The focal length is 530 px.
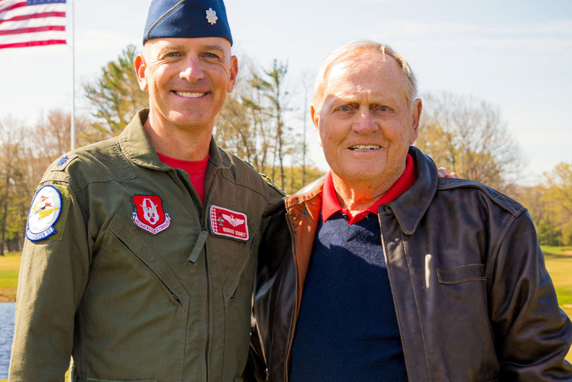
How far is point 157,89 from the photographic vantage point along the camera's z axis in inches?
105

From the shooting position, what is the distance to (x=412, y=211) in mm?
2408

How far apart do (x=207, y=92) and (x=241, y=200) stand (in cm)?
62

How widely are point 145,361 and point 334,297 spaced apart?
891 millimetres

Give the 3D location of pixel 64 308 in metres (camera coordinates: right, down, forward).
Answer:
(-0.93, 0.49, 2.16)

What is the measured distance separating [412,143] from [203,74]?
3.76ft

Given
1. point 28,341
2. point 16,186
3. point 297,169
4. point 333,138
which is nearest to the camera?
point 28,341

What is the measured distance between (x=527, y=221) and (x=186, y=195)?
1530 mm

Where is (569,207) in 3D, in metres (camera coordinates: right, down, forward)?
(32.40, 1.90, 62.66)

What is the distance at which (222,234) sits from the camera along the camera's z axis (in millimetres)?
2628

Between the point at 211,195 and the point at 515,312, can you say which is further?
the point at 211,195

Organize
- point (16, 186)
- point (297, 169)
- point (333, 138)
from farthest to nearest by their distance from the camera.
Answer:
point (16, 186), point (297, 169), point (333, 138)

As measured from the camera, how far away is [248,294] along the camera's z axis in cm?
277

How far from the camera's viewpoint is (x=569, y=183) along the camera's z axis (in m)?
61.9

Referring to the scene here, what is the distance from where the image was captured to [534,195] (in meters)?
68.7

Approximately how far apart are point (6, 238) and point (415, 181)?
6653 centimetres

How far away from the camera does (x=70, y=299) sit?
7.19 feet

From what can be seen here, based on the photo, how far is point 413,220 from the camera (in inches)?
93.7

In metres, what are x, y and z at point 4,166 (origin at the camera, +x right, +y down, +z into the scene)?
(-26.25, -2.23, 47.41)

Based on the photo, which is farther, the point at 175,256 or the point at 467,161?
the point at 467,161

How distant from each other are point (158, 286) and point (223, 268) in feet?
1.20

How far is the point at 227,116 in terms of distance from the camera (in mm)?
30297

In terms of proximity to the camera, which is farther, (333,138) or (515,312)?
(333,138)
